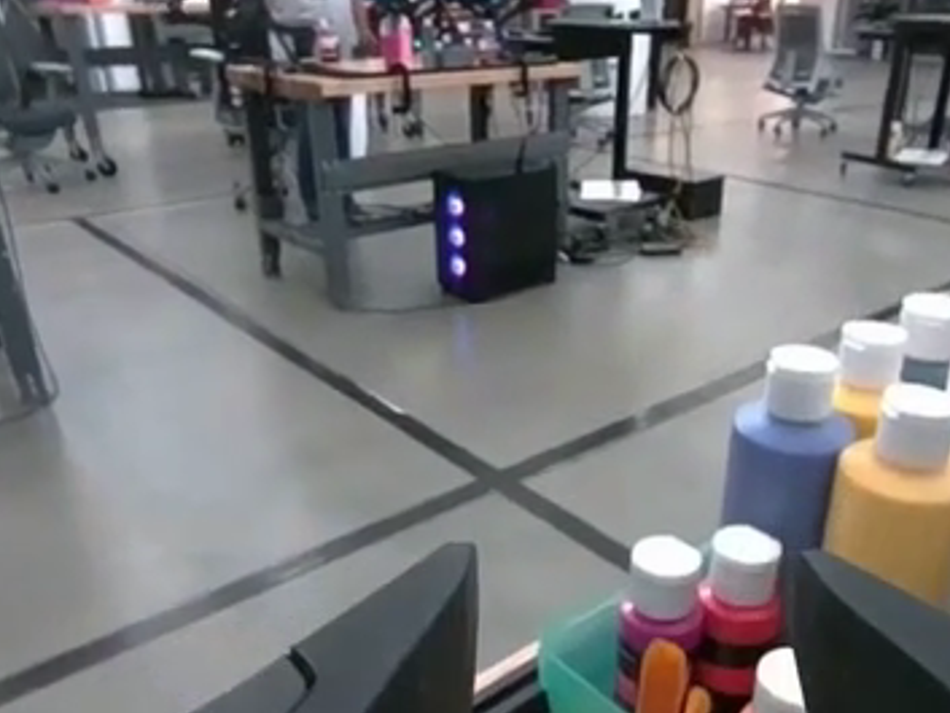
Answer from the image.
For the TCP to aim directly at the thin paintbrush at column 666, row 660, the required in-plane correction is 1.3cm right and 5.4cm down.
From the viewpoint of this photo, the thin paintbrush at column 666, row 660 is 19.2cm away.
